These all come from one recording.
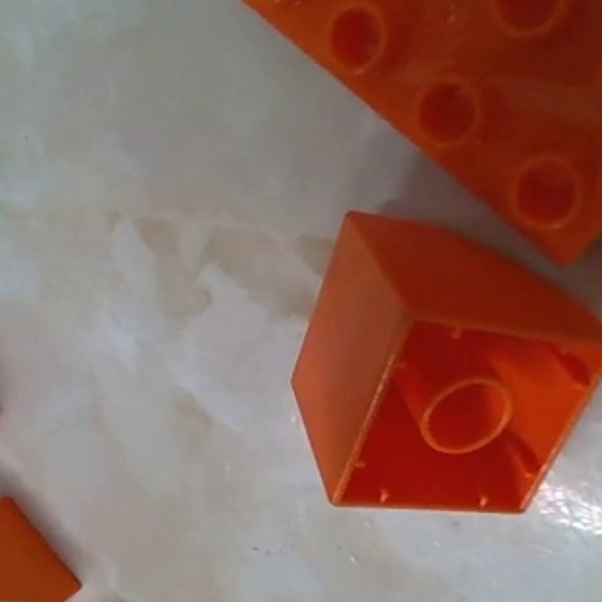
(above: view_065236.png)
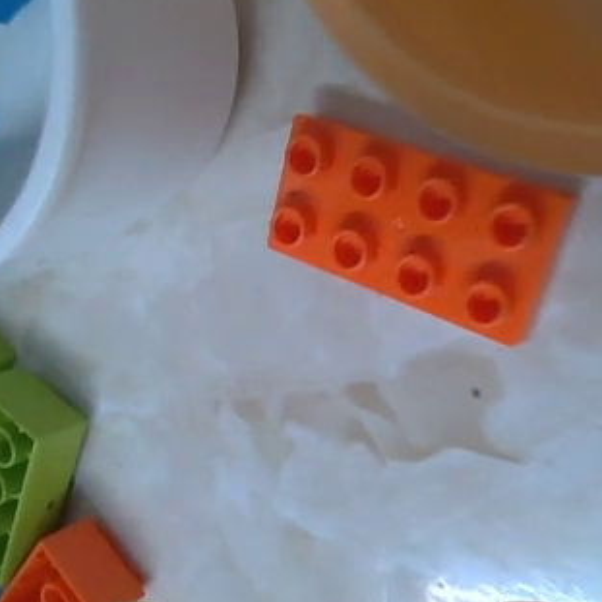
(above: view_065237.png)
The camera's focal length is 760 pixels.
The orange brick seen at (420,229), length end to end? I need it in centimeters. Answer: 6.4 cm
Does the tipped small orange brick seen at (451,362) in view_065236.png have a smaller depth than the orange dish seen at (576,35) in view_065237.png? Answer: yes
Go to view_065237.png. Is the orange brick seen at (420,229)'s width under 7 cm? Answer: yes
